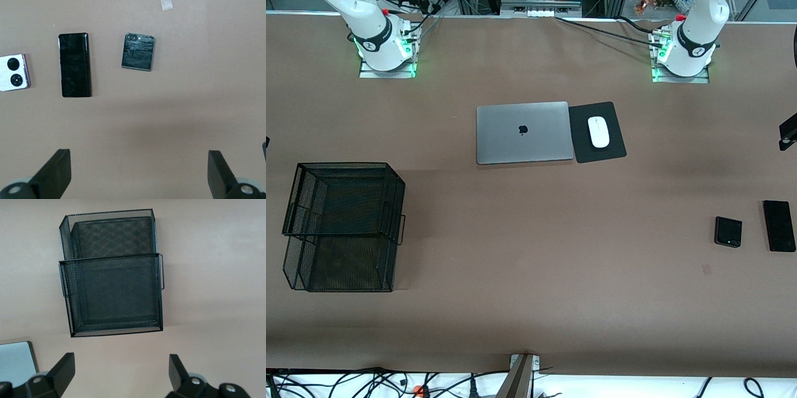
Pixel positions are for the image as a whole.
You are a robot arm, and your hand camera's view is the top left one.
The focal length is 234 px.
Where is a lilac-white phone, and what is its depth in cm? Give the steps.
Pixel: (11, 73)
Endpoints: (8, 55), (14, 89)
Span in the image = sqrt((14 - 8)^2 + (89 - 55)^2) = 35 px
True span ≈ 8.6 cm
Depth = focal length * true span / span in the image = 234 * 8.6 / 35 = 57.5 cm
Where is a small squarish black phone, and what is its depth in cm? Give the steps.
Pixel: (139, 51)
Endpoints: (135, 69), (140, 34)
Span in the image = sqrt((140 - 135)^2 + (69 - 34)^2) = 35 px
True span ≈ 8.4 cm
Depth = focal length * true span / span in the image = 234 * 8.4 / 35 = 56.2 cm
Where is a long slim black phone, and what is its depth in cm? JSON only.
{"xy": [75, 63], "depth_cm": 56.6}
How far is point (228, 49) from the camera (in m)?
0.550
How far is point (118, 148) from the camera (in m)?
0.586
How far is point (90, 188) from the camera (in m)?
0.599
